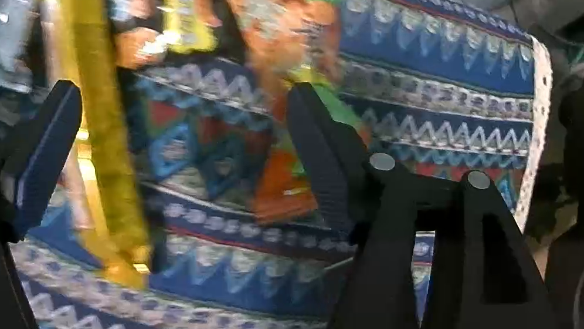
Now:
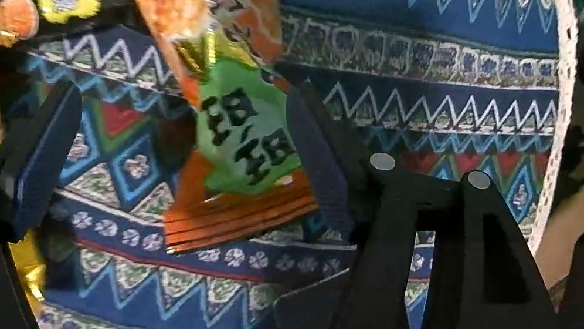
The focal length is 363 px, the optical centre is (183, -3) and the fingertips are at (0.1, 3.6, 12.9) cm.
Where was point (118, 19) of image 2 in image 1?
[220, 53]
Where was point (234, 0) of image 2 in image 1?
[320, 47]
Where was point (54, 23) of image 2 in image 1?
[179, 54]
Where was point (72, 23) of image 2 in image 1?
[190, 54]
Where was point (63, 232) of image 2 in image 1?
[156, 221]
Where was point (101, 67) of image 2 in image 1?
[199, 89]
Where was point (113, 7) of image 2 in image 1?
[223, 45]
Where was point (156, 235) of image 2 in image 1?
[236, 221]
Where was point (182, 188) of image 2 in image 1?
[261, 184]
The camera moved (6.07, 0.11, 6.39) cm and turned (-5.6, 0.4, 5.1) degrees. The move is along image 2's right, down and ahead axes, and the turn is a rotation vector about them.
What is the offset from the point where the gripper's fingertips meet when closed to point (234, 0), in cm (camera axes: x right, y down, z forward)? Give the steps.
Match in image 1: (320, 47)
Lens distortion: too large to triangulate
Depth by eye ≈ 14.1 cm
Right of the camera = (x − centre x) × depth / focal length = (234 − 183) × 14.1 / 363 = 2.0 cm
Down from the camera = (y − centre y) × depth / focal length = (0 − (-3)) × 14.1 / 363 = 0.1 cm
From the fingertips = (right, down, depth) − fingertips = (2.0, 0.1, 14.1) − (0.1, 3.6, 12.9) = (1.9, -3.5, 1.2) cm
Would closing now pinch that exact spot? no
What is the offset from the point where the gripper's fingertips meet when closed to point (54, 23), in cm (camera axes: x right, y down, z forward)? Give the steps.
Match in image 1: (179, 54)
Lens distortion: small
Without the rotation = (179, 54) rotated by (5.6, -0.4, -5.1) degrees = (180, 18)
Shift in x = 180 − 54 = 126 px
Pixels from centre = 180 − 183 = -3 px
Depth = (focal length × move right − pixels from centre × move ahead) / shift = (363 × 6.07 − (-3) × 6.39) / 126 = (2203.41 − (-19.17)) / 126 = 2222.58 / 126 = 17.6 cm
Right of the camera ≈ -6.5 cm
Down from the camera ≈ 1.3 cm
From the fingertips = (right, down, depth) − fingertips = (-6.5, 1.3, 17.6) − (0.1, 3.6, 12.9) = (-6.6, -2.3, 4.7) cm
Would closing now pinch that exact spot? no
